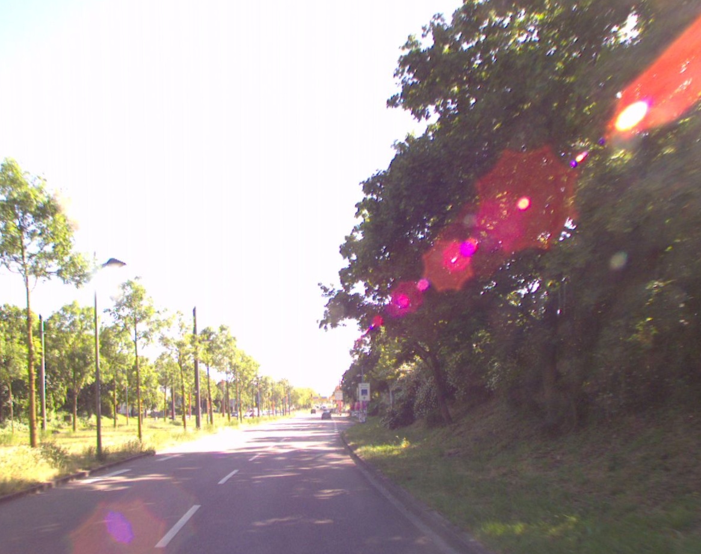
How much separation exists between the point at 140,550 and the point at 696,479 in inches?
257

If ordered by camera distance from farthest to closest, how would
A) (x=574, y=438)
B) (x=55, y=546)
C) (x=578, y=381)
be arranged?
(x=578, y=381) > (x=574, y=438) > (x=55, y=546)

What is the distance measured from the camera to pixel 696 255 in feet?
39.5

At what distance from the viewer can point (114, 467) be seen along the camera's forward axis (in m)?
15.0

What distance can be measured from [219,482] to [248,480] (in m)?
0.78

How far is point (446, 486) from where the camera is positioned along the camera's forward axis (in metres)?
9.67

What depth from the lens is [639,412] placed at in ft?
37.6

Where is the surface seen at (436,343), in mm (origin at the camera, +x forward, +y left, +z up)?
(13107, -1802, -1466)

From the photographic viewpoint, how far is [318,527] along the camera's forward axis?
719 centimetres

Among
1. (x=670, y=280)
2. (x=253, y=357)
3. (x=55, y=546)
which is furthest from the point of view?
(x=253, y=357)

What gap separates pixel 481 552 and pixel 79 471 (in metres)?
11.1

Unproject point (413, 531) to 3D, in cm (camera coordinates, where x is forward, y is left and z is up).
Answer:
(701, -78, -311)

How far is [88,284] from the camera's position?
15363mm

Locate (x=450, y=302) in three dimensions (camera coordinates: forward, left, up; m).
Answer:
(13.37, -2.10, -0.62)

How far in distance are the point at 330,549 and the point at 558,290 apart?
325 inches

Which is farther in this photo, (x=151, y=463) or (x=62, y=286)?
(x=151, y=463)

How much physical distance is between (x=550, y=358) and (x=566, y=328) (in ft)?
17.4

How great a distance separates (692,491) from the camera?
6659 millimetres

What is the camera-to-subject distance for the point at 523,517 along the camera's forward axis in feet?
21.9

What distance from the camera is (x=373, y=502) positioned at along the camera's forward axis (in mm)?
9173

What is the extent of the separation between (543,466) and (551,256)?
3.57 meters

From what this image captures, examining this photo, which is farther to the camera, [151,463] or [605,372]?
[151,463]

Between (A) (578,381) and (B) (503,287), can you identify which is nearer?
(A) (578,381)
